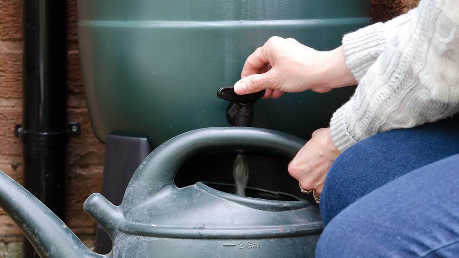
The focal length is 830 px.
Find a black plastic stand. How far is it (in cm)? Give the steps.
Position in the image: (119, 175)
Edge pixels: (98, 252), (129, 137)
Size in the image = sqrt((129 - 98)^2 + (252 - 137)^2) = 119 px
True size: about 17.1 cm
Distance from the camera = focal length * true size / size in the image = 830 * 17.1 / 119 = 119.3 cm
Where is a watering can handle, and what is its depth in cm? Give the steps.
Position in the image: (199, 143)
Edge pixels: (131, 179), (304, 140)
Size in the image = sqrt((304 - 131)^2 + (179 - 140)^2) = 177 px
True size: about 22.0 cm
Distance from the camera = focal length * true size / size in the image = 830 * 22.0 / 177 = 103.2 cm
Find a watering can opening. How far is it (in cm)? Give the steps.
Position in the image: (257, 176)
Edge pixels: (181, 168), (313, 200)
Size in the image = sqrt((313 - 181)^2 + (200 - 168)^2) = 136 px
True size: about 19.2 cm
Distance from the camera = focal length * true size / size in the image = 830 * 19.2 / 136 = 117.2 cm
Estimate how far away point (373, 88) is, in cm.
90.6
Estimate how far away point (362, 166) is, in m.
0.916
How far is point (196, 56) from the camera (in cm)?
111.6
